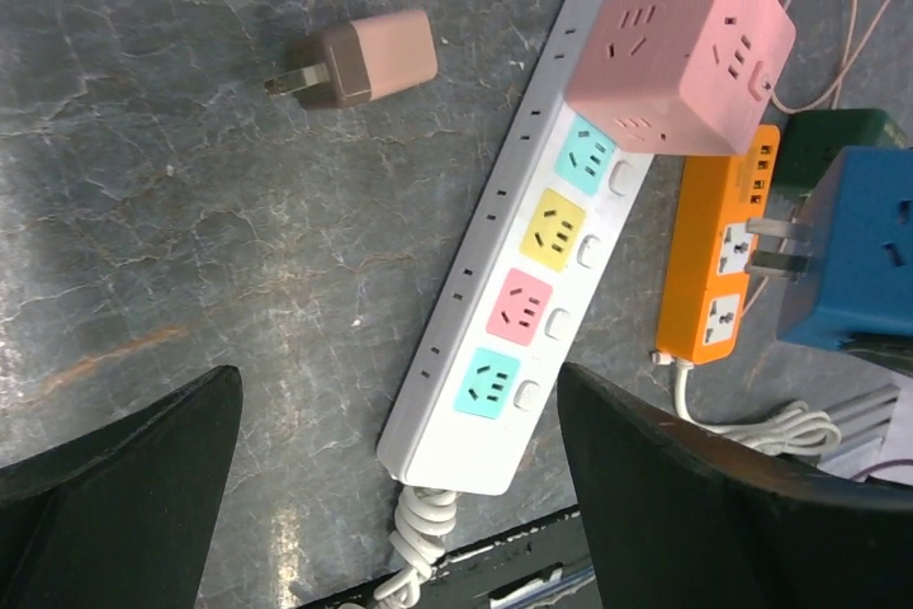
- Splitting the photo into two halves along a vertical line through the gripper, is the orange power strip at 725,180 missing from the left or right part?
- Left.
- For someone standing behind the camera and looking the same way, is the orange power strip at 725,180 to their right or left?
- Right.
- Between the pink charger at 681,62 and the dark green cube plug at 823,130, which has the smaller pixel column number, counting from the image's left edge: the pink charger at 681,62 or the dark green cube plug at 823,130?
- The pink charger.
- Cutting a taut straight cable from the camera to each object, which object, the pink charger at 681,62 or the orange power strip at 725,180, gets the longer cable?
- The orange power strip.
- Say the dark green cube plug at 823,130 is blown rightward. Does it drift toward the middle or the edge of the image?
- The edge.
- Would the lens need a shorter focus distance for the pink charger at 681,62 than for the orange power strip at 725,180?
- Yes.
